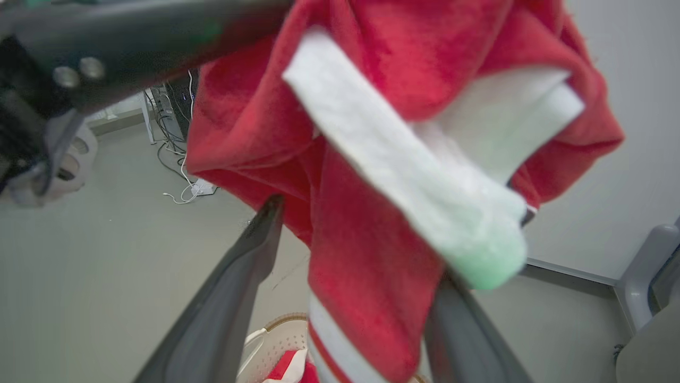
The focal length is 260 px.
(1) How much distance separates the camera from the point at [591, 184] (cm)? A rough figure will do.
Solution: 49 centimeters
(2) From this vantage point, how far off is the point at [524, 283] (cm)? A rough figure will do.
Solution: 65 centimeters
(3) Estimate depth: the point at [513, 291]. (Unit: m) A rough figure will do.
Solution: 0.63 meters
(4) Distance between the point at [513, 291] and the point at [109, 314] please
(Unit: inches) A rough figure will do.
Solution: 41 inches
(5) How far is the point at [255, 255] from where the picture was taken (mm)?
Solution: 71 millimeters
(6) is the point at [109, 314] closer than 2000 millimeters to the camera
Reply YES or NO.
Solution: YES
